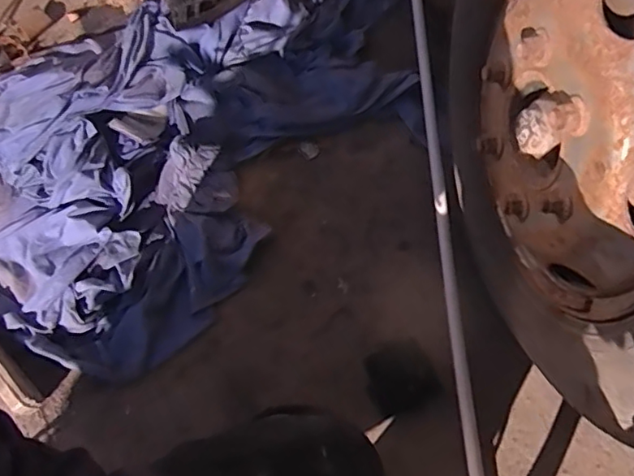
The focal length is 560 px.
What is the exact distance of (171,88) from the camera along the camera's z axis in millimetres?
999

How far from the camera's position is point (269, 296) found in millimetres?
937

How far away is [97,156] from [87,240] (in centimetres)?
14.0

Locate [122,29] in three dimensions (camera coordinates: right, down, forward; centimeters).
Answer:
(-38.0, -40.6, 106.2)

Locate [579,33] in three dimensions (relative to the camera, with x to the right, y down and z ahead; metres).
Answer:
(0.248, -0.193, 0.531)

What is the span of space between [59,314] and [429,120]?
0.699 meters

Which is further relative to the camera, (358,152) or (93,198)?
(358,152)

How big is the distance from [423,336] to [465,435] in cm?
15.2

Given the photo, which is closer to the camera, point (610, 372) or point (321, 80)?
point (610, 372)

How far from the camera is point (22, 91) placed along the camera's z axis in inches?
38.17

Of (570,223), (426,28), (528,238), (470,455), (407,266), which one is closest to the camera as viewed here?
(570,223)

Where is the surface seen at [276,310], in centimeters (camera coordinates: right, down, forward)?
(-6.8, 12.0, 93.0)

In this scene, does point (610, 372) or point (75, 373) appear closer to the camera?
point (610, 372)

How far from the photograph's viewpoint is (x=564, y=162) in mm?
593

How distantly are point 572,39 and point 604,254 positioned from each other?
0.216 metres

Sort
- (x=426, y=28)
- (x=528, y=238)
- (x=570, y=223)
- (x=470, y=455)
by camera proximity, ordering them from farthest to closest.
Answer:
1. (x=426, y=28)
2. (x=470, y=455)
3. (x=528, y=238)
4. (x=570, y=223)

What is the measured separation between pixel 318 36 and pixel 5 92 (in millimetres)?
585

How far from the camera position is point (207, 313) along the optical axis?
911mm

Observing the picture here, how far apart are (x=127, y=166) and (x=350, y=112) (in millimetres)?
410

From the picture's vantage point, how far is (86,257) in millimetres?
889

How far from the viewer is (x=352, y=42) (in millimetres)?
1092

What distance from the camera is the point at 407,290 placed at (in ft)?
3.050

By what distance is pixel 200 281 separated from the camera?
0.907 metres
